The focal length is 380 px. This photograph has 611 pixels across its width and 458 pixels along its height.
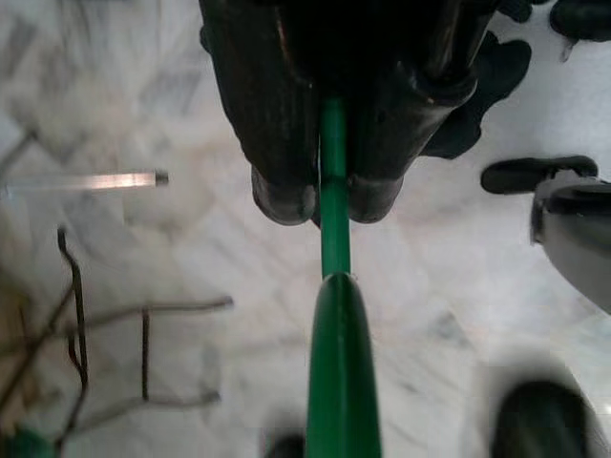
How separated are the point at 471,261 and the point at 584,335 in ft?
0.922

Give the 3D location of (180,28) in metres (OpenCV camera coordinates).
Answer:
(-0.279, -0.470, 0.839)

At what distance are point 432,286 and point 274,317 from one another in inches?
16.84

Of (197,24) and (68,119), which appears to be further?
(68,119)

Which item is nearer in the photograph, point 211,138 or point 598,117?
point 598,117

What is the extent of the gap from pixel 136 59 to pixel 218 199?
1.255 feet

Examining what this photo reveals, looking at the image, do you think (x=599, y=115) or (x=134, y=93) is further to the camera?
(x=134, y=93)

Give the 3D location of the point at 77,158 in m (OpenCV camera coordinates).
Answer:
(-0.630, -0.215, 1.033)

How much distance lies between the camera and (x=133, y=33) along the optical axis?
0.872 meters

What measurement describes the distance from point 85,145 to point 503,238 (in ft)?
3.488

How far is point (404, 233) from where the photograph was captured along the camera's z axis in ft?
2.775

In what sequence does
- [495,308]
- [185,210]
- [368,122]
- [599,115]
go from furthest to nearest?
[185,210] > [495,308] > [599,115] > [368,122]

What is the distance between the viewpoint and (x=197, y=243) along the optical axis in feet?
3.342

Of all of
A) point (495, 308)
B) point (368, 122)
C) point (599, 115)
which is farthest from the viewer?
point (495, 308)

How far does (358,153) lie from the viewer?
0.241ft

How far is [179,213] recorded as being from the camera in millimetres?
1000

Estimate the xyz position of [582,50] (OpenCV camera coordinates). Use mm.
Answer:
(466, -312, 619)

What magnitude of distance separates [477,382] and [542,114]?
622mm

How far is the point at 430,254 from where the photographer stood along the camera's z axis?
0.833m

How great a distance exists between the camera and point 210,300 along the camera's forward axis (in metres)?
1.077

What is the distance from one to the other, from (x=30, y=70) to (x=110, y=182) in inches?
16.00

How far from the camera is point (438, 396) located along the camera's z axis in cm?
96.2

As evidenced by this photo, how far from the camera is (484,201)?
752 mm
